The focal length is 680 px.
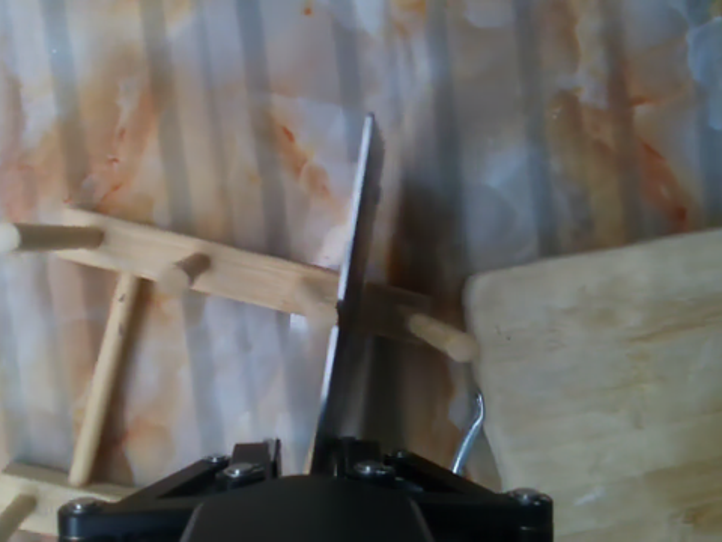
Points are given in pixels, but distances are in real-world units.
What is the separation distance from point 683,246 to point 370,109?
146 millimetres

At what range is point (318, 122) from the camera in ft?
0.957

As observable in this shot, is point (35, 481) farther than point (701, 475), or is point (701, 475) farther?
point (701, 475)

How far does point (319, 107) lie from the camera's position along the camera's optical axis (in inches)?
11.48

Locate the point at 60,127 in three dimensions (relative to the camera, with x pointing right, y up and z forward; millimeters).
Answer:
(-125, 60, 276)

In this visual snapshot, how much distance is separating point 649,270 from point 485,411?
0.302 ft

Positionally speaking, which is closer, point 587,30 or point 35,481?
point 35,481

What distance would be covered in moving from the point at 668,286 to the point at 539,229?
5.8 centimetres

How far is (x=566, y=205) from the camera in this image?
31.0 cm

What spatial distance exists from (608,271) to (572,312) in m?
0.023

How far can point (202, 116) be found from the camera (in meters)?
0.284

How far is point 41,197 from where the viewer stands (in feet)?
0.906

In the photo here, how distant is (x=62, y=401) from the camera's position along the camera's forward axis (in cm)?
28.2

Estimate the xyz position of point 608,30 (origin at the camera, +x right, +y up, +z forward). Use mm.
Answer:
(109, 106, 308)

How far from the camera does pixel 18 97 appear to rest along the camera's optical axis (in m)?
0.273

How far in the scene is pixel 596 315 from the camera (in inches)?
11.67

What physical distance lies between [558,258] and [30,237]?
0.212m

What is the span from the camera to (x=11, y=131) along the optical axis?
273 mm

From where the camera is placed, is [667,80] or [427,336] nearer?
[427,336]

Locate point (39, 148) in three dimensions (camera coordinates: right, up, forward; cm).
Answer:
(-13.3, 5.1, 27.5)

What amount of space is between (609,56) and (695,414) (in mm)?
161
